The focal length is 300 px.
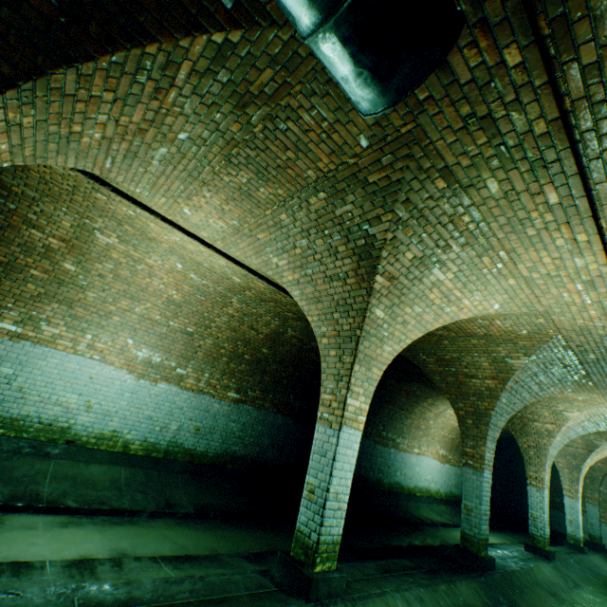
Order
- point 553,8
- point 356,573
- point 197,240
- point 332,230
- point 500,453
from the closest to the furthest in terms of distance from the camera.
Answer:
point 553,8, point 332,230, point 356,573, point 197,240, point 500,453

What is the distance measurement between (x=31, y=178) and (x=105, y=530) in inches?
227

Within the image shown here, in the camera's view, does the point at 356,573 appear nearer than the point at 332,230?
No

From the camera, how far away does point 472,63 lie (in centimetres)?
208

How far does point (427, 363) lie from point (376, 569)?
181 inches

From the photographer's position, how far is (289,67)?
2.48m

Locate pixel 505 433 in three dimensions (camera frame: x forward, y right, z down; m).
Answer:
(17.67, 11.79, 7.59)

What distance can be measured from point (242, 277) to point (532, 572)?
988 cm

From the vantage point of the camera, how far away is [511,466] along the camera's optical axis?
60.6 ft

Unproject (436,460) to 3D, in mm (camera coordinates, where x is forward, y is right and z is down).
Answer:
(15133, 6644, 7827)

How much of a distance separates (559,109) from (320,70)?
5.93 feet

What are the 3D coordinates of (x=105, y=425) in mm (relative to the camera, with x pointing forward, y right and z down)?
(6523, -4250, 2620)

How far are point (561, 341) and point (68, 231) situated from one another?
949 centimetres

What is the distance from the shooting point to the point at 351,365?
4.30 metres

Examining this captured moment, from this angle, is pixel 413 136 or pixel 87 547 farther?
pixel 87 547

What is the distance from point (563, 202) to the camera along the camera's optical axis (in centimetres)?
288

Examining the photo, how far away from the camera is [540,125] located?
91.7 inches

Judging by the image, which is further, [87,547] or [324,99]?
[87,547]

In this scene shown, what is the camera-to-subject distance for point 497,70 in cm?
208

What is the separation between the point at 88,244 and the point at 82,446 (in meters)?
4.11

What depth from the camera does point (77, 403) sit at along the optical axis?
625 cm

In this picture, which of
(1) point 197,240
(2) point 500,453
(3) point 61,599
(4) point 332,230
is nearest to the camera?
(3) point 61,599

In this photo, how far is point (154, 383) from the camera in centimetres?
722
